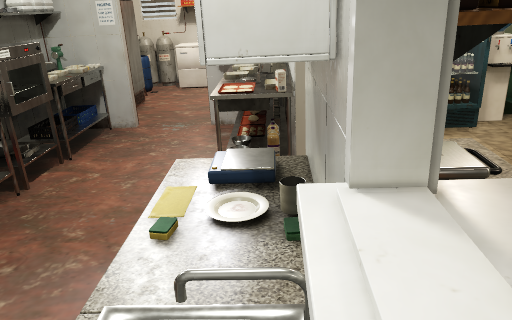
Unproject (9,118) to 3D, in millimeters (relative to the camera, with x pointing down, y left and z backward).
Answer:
(-372, 2211, -3647)

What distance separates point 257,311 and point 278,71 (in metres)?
2.509

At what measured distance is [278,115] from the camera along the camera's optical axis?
4.466 m

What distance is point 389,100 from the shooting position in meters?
0.629

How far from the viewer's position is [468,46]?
2.657 ft

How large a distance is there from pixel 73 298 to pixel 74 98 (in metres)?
4.014

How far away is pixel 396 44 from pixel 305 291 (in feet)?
1.353

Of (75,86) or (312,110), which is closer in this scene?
(312,110)

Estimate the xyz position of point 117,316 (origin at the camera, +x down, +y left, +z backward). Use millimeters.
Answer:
(376, 333, -978)

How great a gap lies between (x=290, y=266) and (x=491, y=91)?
504.5cm

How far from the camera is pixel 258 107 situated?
343.8 cm

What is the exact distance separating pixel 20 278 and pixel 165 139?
283.8 cm

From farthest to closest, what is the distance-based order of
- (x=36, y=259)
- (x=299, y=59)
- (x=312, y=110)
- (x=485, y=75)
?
(x=485, y=75) → (x=36, y=259) → (x=312, y=110) → (x=299, y=59)

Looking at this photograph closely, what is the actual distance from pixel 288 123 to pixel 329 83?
2.307 m

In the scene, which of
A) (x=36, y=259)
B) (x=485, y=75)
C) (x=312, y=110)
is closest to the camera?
(x=312, y=110)

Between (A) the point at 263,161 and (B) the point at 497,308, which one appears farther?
(A) the point at 263,161

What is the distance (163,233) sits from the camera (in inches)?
50.73

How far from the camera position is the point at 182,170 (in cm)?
185.5

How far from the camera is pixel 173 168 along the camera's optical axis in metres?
1.883

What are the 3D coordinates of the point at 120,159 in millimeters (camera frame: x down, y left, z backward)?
(-6, 1527, -4582)

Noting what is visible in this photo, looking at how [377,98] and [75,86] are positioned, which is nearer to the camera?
[377,98]

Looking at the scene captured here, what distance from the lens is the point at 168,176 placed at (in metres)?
1.796

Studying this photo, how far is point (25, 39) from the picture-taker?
16.349ft
